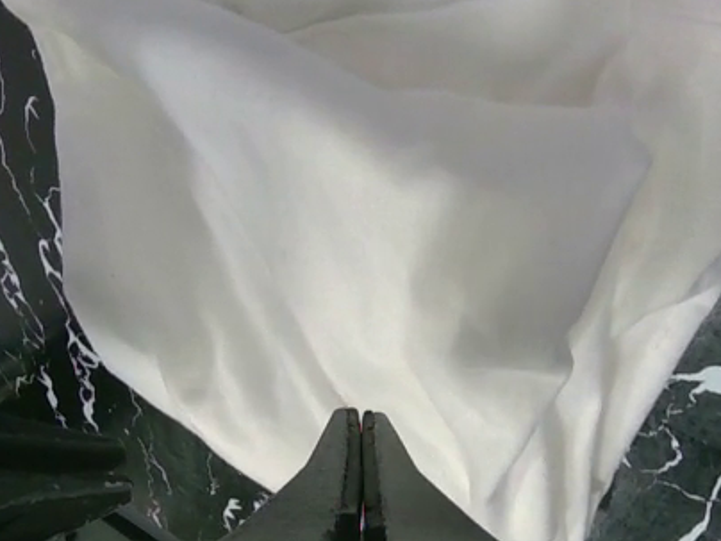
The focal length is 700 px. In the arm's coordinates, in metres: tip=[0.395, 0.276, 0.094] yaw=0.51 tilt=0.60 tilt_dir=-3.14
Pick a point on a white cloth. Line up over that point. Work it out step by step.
White cloth: at (443, 184)
Going straight down, the gripper lands at: (415, 360)
Offset right in the image ≈ 0.005 m
Offset up in the image ≈ 0.046 m
Image right, in the arm's axes = (cos(yaw), sin(yaw)) = (cos(0.51), sin(0.51)) = (0.873, 0.488)
Image up, in the arm's axes = (-sin(yaw), cos(yaw)) = (-0.488, 0.873)
Move = offset right × image right + offset up × image up = 0.005 × (0.873, 0.488) + 0.046 × (-0.488, 0.873) = (-0.018, 0.043) m
Goal = tip + move = (0.395, 0.276) + (-0.018, 0.043) = (0.377, 0.319) m
Length of the move = √((-0.018)² + 0.043²) = 0.047 m
Lined up before moving (within 0.02 m)? 0.047 ≥ 0.02, so no
